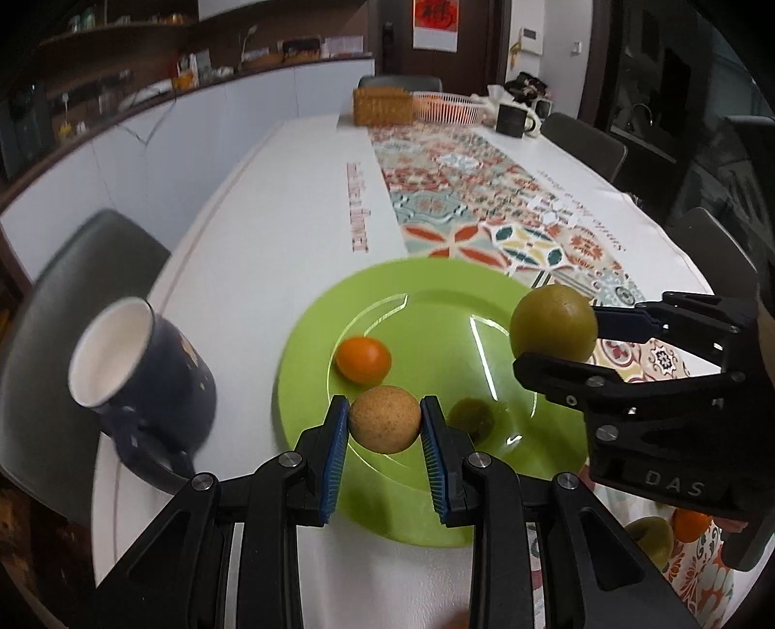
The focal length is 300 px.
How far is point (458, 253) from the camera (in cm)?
29.4
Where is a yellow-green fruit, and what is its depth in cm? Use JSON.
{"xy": [552, 321], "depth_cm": 11.8}
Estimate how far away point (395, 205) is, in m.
0.36
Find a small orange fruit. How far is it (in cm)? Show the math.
Location: (362, 359)
Edges: (338, 347), (388, 372)
Apparent span = √((388 − 338)² + (372 − 347)²) = 56 px
Real span ≈ 3.5 cm
Distance from the camera = focal length × real span ÷ apparent span = 300 × 3.5 ÷ 56 = 18.8 cm
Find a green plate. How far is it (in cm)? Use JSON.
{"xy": [442, 315], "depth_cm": 23.2}
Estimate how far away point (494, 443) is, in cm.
16.8
